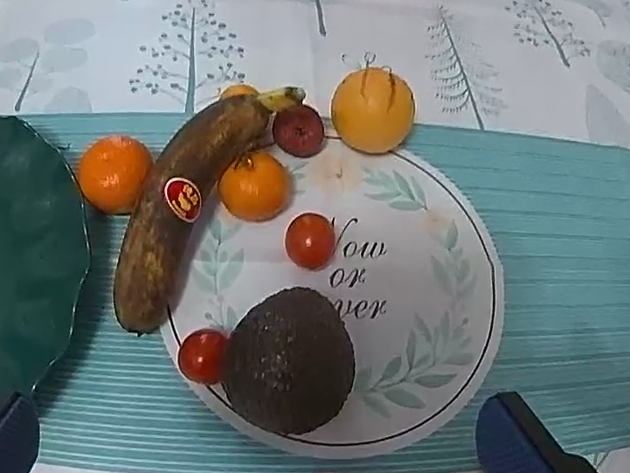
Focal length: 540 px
Sweeping across the picture rightward, which of the brown banana or the yellow-orange fruit at (372, 109) gets touched first?
a: the yellow-orange fruit
b: the brown banana
-> b
If the brown banana slid sideways at a constant speed, which way, left or right, would get it out of the photo later?
a: right
b: left
-> a
